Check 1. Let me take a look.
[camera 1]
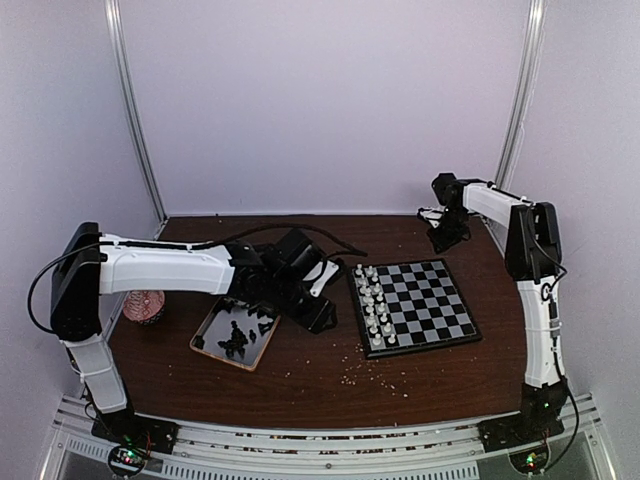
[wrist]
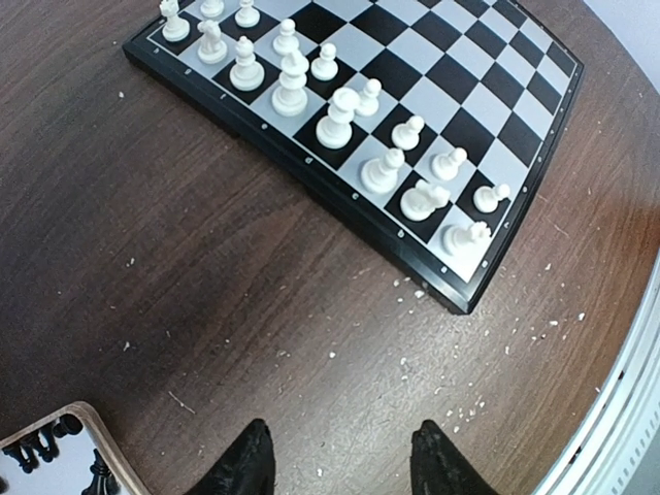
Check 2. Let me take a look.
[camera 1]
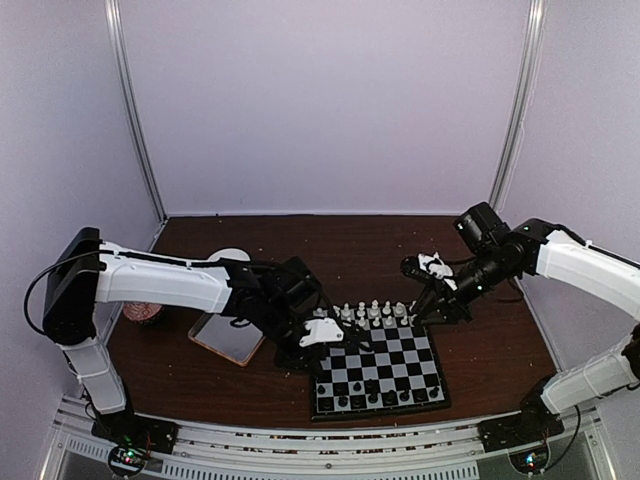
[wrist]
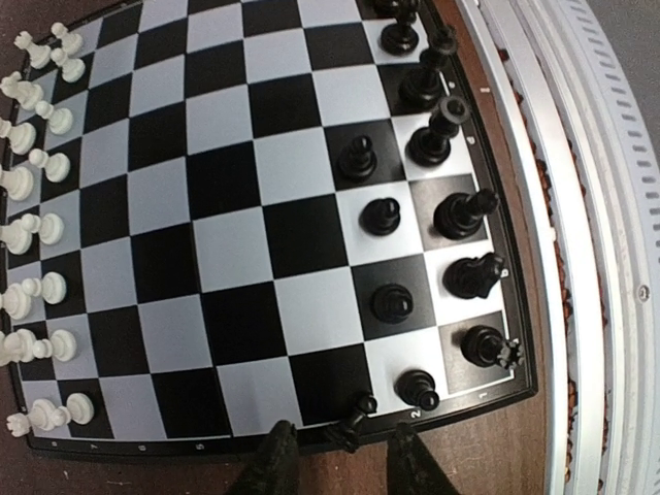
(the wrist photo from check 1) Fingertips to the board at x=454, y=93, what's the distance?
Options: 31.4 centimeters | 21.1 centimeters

21.1 centimeters

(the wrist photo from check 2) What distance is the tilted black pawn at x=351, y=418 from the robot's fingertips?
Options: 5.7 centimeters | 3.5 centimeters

3.5 centimeters

